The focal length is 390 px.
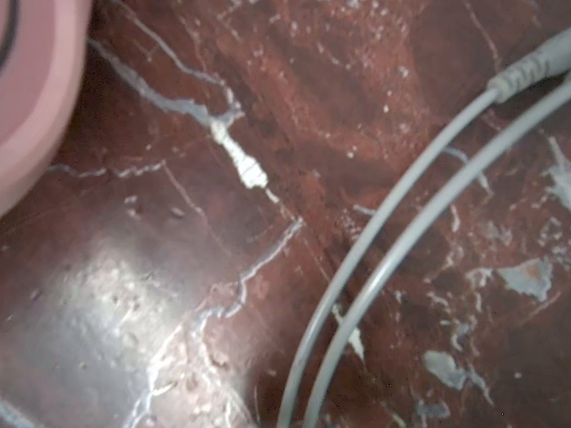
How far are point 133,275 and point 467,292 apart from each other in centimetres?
9.2

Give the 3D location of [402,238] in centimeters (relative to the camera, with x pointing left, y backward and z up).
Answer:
(-3.2, -10.3, -0.6)

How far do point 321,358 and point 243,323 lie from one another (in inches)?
0.93

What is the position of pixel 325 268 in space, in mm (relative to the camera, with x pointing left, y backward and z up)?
(-11, -105, -14)

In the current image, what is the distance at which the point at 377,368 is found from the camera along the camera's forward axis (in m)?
0.105

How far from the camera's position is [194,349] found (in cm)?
11.0

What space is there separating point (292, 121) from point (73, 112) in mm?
61

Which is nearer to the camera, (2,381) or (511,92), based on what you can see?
(511,92)

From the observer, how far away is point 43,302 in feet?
0.376

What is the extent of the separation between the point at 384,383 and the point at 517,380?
3.6 cm

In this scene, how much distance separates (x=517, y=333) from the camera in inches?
3.94

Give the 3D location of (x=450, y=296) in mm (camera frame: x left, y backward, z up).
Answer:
(-45, -102, -21)

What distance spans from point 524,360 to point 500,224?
0.116 ft

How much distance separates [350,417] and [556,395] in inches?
2.21

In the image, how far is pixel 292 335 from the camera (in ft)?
0.351

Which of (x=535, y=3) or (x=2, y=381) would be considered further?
(x=2, y=381)

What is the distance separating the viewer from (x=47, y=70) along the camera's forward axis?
0.088m

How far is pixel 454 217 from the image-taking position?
0.101m

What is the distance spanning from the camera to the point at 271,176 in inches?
4.18

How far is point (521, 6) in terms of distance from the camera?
97 millimetres
